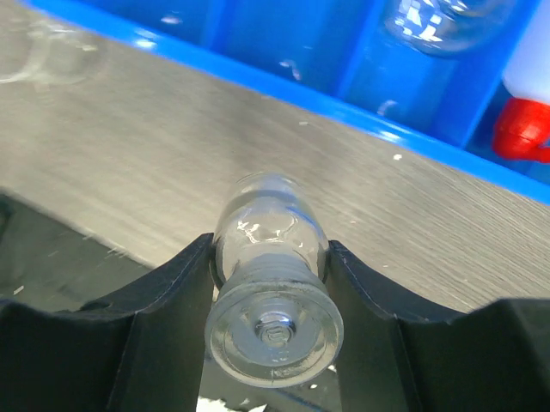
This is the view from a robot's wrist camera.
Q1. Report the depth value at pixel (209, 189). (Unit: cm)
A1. 27.5 cm.

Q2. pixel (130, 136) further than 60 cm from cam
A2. No.

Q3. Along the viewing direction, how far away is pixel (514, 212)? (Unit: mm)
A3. 284 mm.

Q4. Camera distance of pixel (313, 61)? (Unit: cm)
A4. 24.4 cm.

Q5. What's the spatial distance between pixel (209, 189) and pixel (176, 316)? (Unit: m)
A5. 0.199 m.

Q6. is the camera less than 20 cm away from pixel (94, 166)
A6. No.

